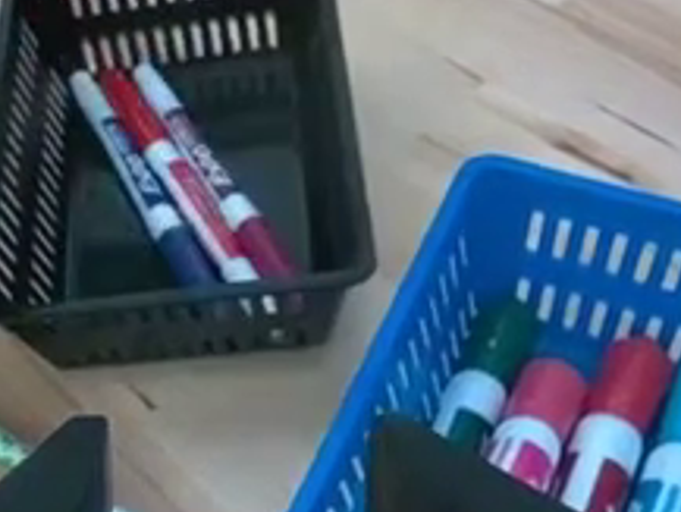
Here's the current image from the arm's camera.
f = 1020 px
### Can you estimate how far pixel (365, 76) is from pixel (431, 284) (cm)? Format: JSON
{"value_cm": 14}

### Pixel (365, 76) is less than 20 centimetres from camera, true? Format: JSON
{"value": false}

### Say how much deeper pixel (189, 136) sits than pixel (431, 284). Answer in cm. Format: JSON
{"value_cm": 9}

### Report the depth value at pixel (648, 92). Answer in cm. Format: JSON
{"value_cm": 37}

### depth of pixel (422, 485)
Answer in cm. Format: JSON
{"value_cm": 9}

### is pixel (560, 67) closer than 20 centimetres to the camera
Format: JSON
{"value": false}

